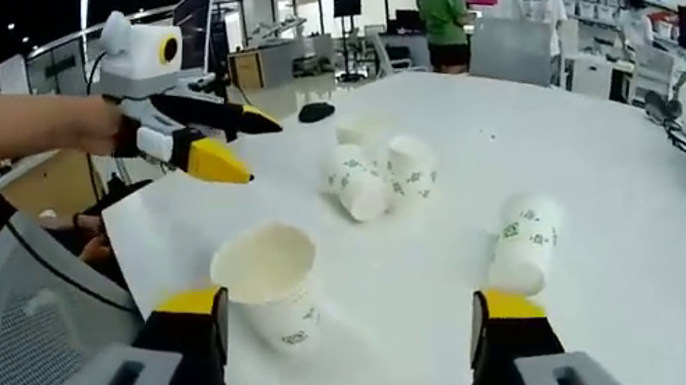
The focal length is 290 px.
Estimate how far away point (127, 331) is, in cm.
18.5
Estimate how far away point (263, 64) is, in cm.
475.3
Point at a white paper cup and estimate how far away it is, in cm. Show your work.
Position in the image: (409, 156)
Edge pixels: (387, 171), (436, 171)
Size in the image = 436 - 387 = 49 px
Physical size: about 5.8 cm
Depth = focal length * physical size / size in the image = 290 * 5.8 / 49 = 34.3 cm
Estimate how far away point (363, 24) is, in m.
5.41
